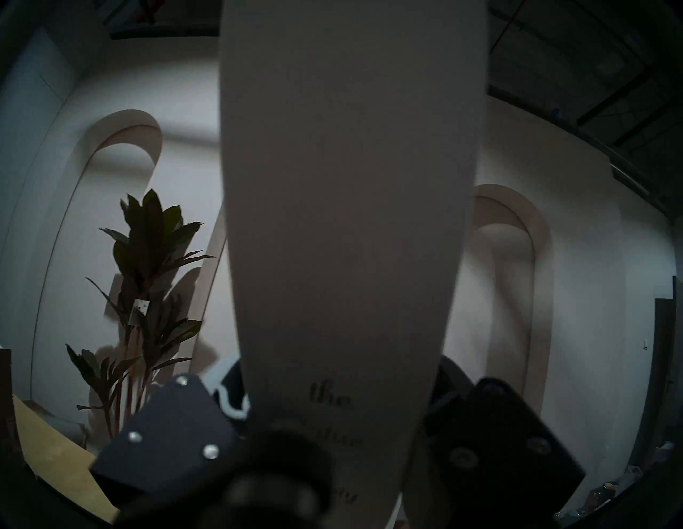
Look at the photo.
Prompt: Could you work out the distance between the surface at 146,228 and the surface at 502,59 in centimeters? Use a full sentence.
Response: Measured in 3D, the distance from the surface at 146,228 to the surface at 502,59 is 438.2 cm.

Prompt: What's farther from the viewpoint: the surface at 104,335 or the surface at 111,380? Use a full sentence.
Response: Checking the surface at 104,335 against the surface at 111,380, the farther from the camera turns out to be the surface at 104,335.

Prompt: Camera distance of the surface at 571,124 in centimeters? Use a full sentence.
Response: Relative to the camera, the surface at 571,124 sits at a depth of 181.4 cm.

